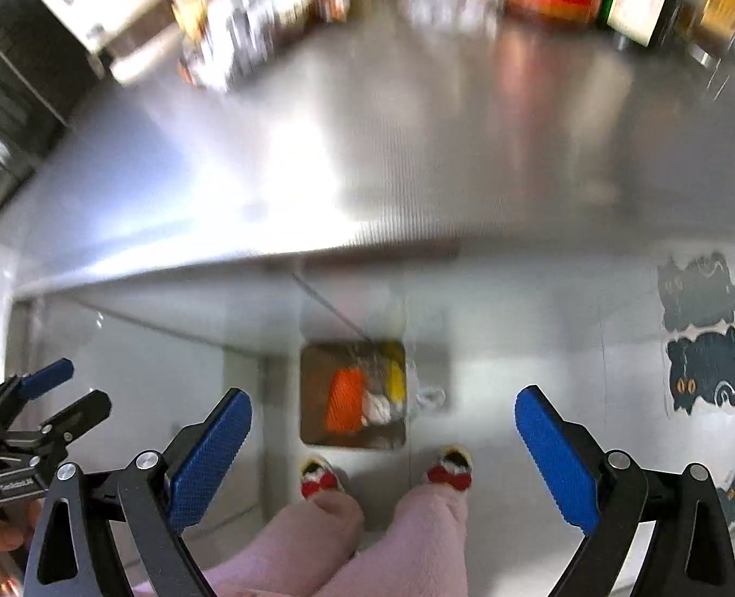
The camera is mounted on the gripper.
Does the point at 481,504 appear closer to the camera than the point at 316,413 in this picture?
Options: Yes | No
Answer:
No
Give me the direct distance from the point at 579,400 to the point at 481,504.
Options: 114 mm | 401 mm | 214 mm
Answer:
401 mm
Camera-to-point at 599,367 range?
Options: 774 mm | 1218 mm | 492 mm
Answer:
774 mm
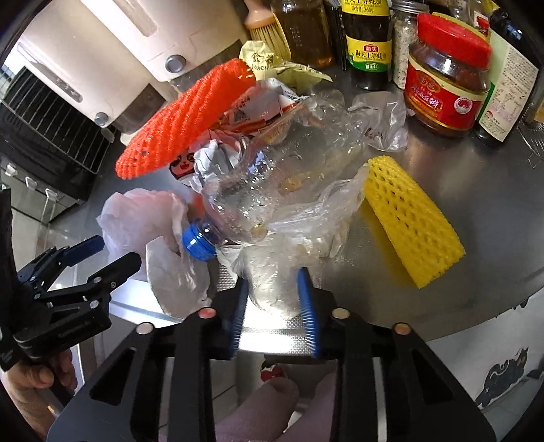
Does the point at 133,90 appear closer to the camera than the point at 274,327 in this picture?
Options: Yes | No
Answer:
No
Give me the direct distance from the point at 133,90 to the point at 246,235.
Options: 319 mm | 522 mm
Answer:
319 mm
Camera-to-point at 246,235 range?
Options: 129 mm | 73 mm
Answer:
129 mm
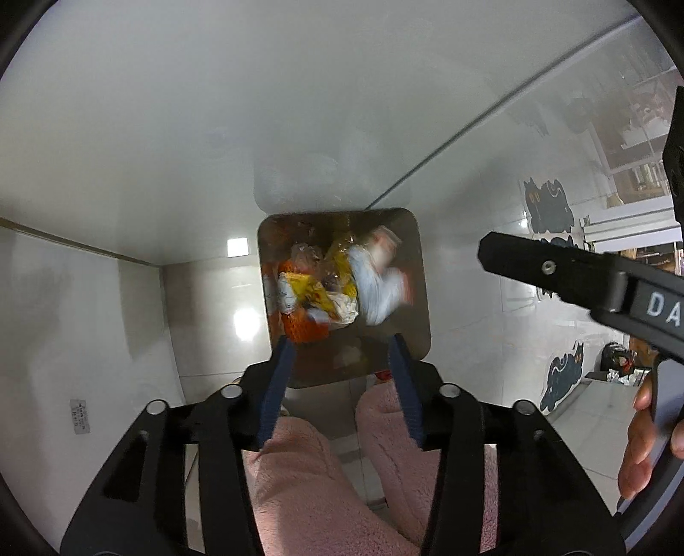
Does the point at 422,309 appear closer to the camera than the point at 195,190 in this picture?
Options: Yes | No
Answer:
No
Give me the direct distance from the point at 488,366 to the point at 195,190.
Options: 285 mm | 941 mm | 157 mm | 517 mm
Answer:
941 mm
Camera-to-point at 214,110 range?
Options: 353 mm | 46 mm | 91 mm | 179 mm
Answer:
91 mm
